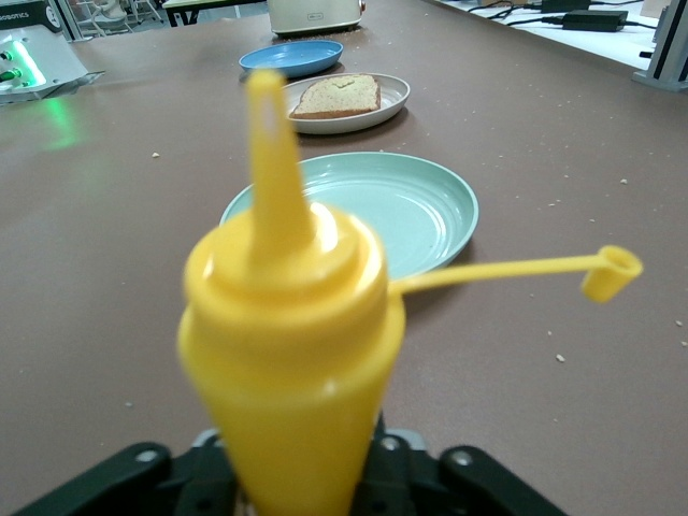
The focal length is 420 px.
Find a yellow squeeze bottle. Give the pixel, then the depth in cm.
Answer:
(289, 355), 6.0 cm

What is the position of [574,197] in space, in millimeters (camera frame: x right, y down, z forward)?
(195, -54, 354)

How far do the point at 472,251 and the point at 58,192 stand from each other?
17.69 inches

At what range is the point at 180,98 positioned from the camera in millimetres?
715

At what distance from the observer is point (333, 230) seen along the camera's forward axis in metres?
0.064

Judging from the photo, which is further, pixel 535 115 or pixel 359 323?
pixel 535 115

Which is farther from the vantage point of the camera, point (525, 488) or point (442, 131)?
point (442, 131)

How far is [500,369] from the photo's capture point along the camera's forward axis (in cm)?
22.6

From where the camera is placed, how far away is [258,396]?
62 millimetres

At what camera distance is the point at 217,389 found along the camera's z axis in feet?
0.206

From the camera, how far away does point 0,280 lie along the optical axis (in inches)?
13.37

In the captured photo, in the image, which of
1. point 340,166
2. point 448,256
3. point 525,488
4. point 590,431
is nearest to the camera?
point 525,488

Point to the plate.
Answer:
(393,99)

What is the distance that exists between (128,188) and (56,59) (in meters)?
0.612

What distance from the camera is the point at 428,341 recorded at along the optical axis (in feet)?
0.810

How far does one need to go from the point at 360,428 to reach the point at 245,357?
0.031 m

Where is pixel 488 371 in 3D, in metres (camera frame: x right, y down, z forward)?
(0.077, 0.061, 0.226)

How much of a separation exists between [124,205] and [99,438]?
27.1 cm

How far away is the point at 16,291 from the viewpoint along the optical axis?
0.325 metres
